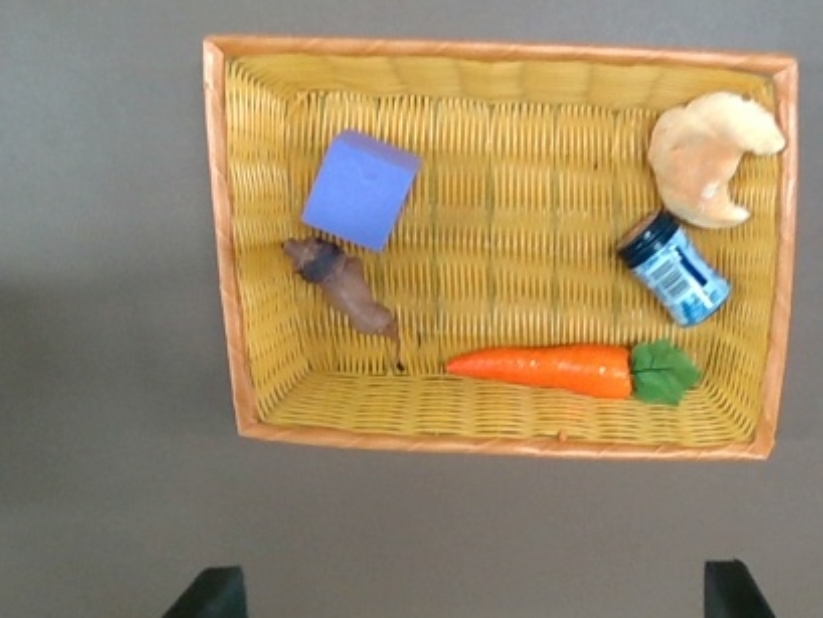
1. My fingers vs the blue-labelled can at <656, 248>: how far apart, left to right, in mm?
105 right
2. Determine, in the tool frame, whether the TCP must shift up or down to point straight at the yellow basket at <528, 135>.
up
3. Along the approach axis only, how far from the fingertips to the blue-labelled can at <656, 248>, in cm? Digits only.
39.6
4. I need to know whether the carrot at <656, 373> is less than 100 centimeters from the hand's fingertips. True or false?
True
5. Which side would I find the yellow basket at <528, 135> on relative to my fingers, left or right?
right
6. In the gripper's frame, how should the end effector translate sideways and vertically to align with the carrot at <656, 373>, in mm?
110 right and 50 down
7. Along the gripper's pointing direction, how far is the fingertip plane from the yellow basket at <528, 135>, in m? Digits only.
0.431
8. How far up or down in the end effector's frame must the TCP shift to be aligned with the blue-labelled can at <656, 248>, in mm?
44 up
